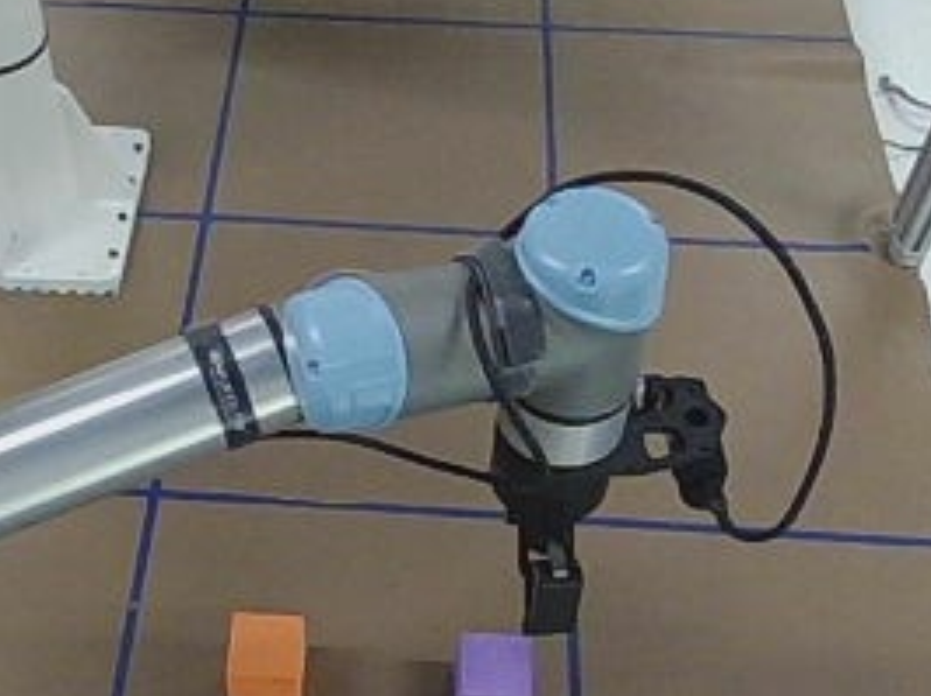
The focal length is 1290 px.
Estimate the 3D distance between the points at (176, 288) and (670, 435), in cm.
77.2
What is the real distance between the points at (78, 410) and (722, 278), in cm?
92.9
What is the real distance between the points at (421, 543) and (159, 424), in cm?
51.0
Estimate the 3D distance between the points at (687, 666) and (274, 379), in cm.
56.6
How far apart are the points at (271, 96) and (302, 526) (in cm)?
66.9
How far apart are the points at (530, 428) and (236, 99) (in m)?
1.032
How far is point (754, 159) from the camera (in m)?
1.545
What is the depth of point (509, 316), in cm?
64.1
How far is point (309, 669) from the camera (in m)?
1.132
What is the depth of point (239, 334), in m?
0.759
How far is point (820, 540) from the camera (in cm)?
122.7
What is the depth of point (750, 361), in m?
1.355
